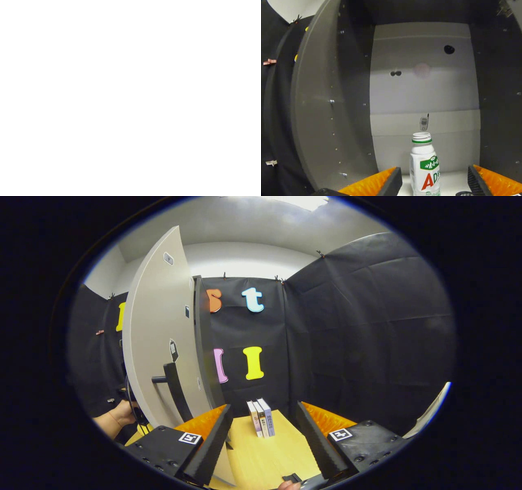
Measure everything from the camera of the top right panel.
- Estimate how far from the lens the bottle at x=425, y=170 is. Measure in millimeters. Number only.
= 230
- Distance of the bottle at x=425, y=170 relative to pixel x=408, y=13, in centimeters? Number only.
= 50.5
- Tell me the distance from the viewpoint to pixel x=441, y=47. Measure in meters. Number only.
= 0.443
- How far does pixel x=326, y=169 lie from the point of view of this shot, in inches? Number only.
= 7.8
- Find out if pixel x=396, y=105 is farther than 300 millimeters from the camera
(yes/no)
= yes
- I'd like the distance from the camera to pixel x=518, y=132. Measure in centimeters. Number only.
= 18.8
